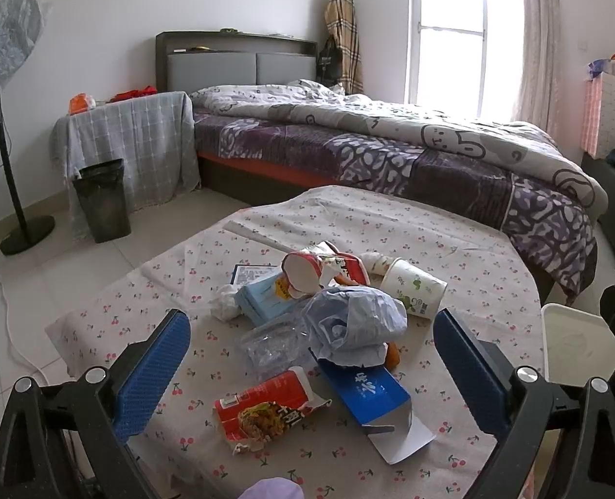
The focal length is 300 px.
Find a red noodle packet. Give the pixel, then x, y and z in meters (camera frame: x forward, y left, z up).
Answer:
(267, 409), at (0.221, 0.033, -0.132)

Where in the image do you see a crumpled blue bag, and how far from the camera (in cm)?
(355,325), 24.6 cm

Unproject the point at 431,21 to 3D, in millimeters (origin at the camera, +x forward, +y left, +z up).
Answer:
(2023, -1156, 2111)

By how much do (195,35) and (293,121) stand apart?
3.632 feet

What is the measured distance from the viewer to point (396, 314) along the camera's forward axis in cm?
26.4

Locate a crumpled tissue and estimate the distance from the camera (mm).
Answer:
[226,303], 362 mm

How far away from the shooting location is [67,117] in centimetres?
85.1

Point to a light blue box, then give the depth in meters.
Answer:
[264, 299], 0.340 meters

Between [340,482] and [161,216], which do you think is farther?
[161,216]

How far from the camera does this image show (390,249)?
0.52 meters

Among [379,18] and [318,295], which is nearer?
[318,295]

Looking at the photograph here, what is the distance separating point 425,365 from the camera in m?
0.31

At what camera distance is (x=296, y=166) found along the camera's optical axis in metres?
0.97

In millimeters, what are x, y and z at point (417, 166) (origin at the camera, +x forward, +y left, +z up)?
(723, -286, 213)

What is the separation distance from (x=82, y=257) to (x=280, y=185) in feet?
2.73

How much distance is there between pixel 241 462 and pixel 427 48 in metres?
3.09

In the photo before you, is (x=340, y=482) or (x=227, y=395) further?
(x=227, y=395)

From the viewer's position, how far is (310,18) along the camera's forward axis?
2143 millimetres

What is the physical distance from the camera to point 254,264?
18.94 inches

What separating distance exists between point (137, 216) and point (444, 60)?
2.75m

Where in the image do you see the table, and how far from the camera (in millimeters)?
[474, 247], 513 millimeters

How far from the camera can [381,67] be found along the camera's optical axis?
249.3cm

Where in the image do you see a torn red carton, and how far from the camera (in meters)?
(321, 269), 0.341 meters
